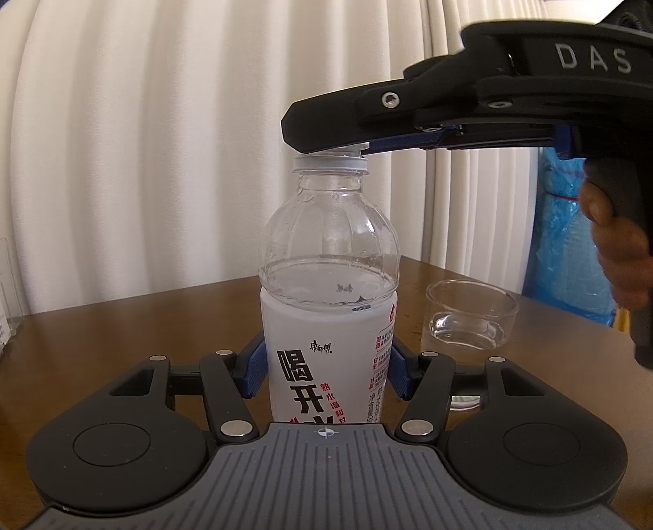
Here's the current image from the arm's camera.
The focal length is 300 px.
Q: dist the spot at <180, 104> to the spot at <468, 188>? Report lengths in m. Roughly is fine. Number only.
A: 0.66
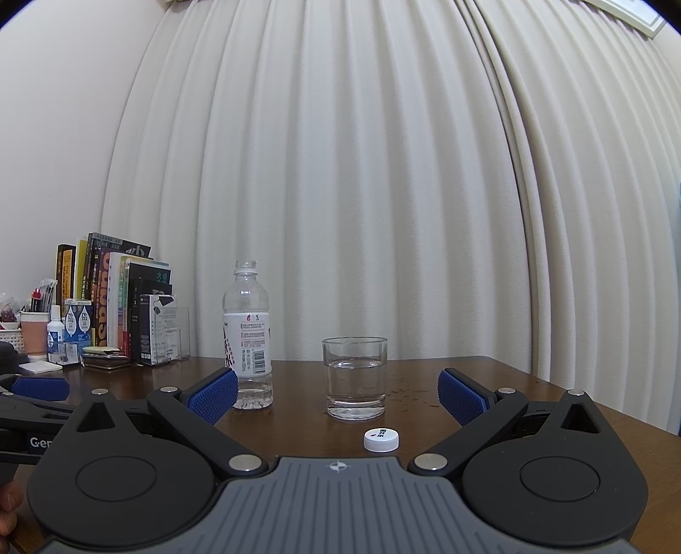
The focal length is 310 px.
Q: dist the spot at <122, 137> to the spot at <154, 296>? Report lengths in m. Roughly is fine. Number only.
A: 0.74
